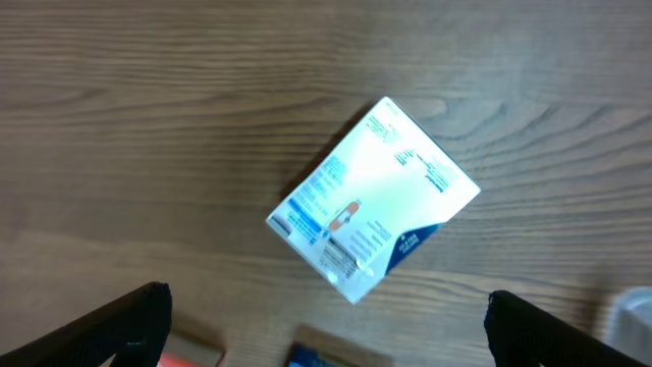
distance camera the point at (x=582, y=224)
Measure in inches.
About 8.8 inches.
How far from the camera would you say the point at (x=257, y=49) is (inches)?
About 9.3 inches.
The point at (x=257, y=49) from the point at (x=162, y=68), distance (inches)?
About 3.0 inches.
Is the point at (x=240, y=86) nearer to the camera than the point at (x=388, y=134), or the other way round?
The point at (x=388, y=134).
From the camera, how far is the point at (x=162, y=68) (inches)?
About 9.7 inches.
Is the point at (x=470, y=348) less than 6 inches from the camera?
No.
